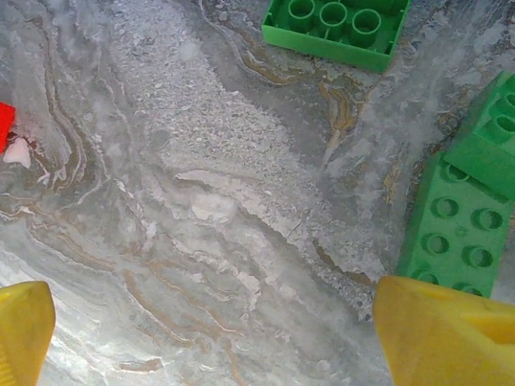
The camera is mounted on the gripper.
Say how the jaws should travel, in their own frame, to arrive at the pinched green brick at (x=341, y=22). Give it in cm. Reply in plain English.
Go 6.3 cm to the right, 5.4 cm up and 12.0 cm forward.

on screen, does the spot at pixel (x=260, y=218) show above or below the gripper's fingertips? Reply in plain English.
In the picture, the spot at pixel (x=260, y=218) is above the gripper's fingertips.

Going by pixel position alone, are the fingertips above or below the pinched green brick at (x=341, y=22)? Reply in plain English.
The fingertips appear below the pinched green brick at (x=341, y=22) in the photo.

